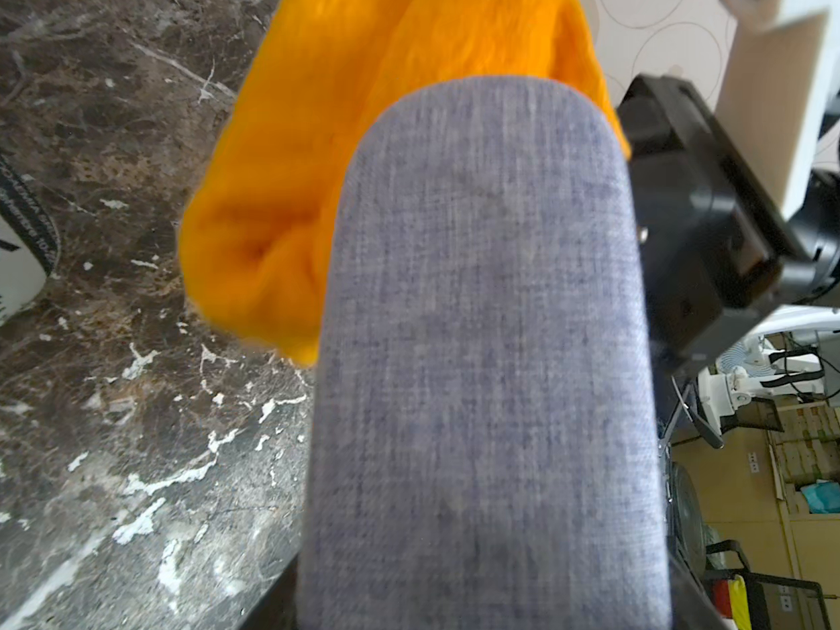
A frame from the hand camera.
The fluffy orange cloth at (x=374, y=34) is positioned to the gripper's left.
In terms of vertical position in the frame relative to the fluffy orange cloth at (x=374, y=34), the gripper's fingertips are further down.
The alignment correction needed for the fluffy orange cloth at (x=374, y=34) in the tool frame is 3 cm left and 10 cm up.
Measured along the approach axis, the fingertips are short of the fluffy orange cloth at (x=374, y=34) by 8 cm.
